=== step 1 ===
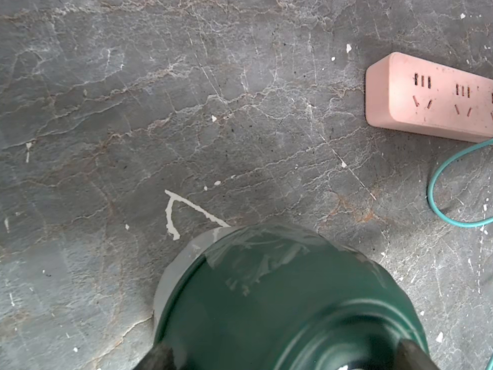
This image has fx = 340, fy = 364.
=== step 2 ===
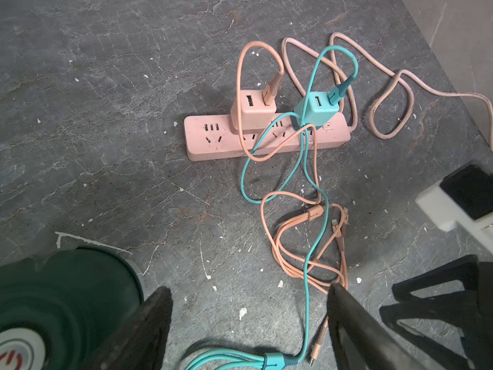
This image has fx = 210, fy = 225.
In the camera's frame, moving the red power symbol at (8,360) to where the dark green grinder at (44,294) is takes 0.006m right, 0.022m up and 0.009m forward.
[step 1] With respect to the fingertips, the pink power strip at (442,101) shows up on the right side of the frame.
